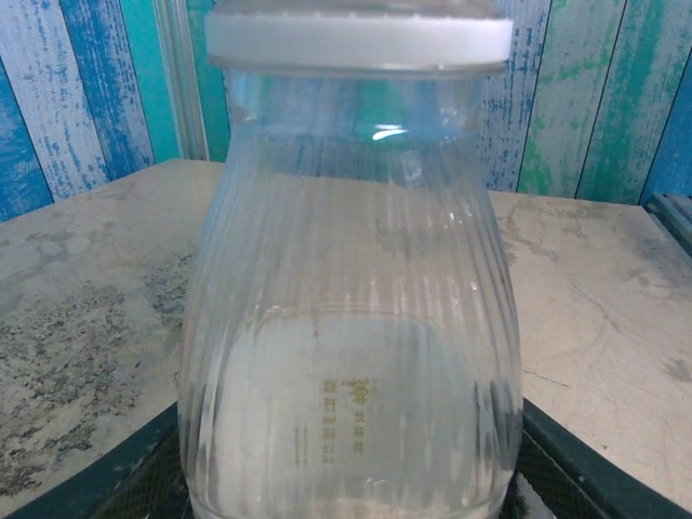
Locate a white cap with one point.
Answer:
(357, 38)

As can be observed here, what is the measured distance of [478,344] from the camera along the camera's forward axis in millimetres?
75

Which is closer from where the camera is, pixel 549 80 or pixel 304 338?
pixel 304 338

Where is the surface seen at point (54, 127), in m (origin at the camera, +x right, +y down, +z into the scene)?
(-0.375, -0.170, 0.533)

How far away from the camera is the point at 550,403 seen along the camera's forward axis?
0.793 ft

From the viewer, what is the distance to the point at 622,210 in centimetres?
51.3

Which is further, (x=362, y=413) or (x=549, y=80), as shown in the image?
(x=549, y=80)

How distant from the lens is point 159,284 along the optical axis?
357 millimetres

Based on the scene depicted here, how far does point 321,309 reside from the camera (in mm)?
73

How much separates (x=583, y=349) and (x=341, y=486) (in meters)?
0.269

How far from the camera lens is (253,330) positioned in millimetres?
72

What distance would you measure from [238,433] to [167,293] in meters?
0.304

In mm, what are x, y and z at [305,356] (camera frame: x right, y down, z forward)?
(-7, 16, 72)

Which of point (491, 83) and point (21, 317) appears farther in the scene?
point (491, 83)

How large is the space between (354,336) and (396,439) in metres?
0.019

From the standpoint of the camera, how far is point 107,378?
0.258 metres

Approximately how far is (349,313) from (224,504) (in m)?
0.038

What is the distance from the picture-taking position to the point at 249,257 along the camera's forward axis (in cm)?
7.6
